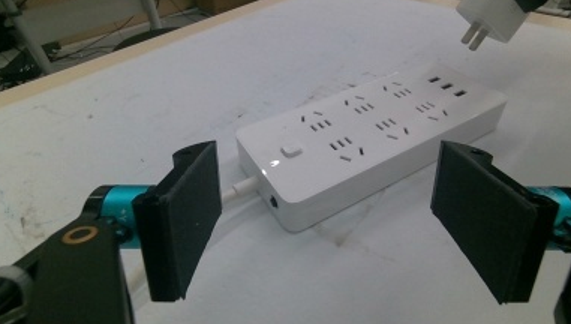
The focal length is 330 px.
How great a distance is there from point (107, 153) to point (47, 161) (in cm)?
4.9

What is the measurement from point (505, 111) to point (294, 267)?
25.4cm

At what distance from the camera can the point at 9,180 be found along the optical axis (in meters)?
0.265

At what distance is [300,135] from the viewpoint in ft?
0.784

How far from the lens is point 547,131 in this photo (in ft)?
0.899

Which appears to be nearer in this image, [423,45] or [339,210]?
[339,210]

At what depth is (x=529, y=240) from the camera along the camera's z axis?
0.067 m

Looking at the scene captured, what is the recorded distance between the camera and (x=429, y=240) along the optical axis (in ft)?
0.664

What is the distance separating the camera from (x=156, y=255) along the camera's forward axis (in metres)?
0.074

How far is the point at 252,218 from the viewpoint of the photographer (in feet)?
0.734

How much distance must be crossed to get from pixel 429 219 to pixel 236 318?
0.136m

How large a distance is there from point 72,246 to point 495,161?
27.9 centimetres

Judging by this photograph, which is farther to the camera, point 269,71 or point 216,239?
point 269,71

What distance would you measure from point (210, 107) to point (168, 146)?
0.064m

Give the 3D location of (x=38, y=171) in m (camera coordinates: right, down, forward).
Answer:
(-0.201, 0.008, 0.272)

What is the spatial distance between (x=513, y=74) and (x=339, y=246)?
0.303 meters

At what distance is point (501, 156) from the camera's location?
25.3 cm

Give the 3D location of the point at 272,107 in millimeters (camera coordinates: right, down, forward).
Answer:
(-13, -54, 323)

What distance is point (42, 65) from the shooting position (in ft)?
5.016

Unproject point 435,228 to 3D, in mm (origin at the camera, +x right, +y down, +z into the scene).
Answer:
(98, 43, 208)

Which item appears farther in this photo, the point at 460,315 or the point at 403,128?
the point at 403,128

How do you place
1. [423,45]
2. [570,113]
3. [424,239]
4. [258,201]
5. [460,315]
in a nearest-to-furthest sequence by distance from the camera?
[460,315]
[424,239]
[258,201]
[570,113]
[423,45]

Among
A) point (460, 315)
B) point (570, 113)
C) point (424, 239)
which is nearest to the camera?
point (460, 315)
